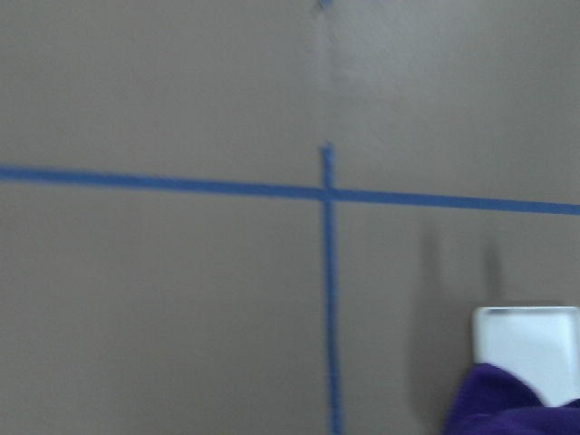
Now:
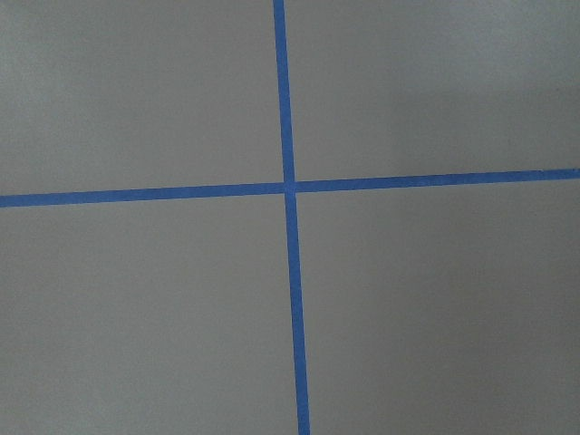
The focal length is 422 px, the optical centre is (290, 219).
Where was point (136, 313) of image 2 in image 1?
out of view
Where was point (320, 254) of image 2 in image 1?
out of view
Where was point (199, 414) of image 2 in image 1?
out of view
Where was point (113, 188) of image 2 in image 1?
out of view
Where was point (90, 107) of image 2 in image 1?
out of view
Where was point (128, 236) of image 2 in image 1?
out of view
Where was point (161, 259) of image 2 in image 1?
out of view
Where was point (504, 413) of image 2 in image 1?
out of view
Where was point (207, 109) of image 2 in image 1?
out of view
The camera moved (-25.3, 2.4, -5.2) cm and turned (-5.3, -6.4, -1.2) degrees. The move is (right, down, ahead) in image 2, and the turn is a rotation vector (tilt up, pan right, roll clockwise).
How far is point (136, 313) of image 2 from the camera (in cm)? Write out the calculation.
Same point in image 1: out of view, so can't triangulate
Depth by eye ≈ 35.7 cm
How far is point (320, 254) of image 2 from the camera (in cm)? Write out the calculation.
Same point in image 1: out of view, so can't triangulate
Depth by eye ≈ 37.0 cm
